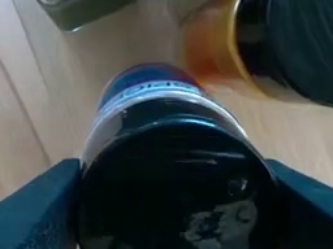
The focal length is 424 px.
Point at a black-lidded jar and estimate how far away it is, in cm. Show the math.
Location: (174, 199)
Edge pixels: (83, 178), (275, 194)
Size in the image = √((275 - 83)² + (194 - 178)²) = 193 px
Real size ≈ 4.0 cm
Distance from the camera = focal length × real size / size in the image = 424 × 4.0 / 193 = 8.8 cm
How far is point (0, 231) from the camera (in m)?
0.07
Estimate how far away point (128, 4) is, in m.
0.20
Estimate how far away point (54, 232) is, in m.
0.08
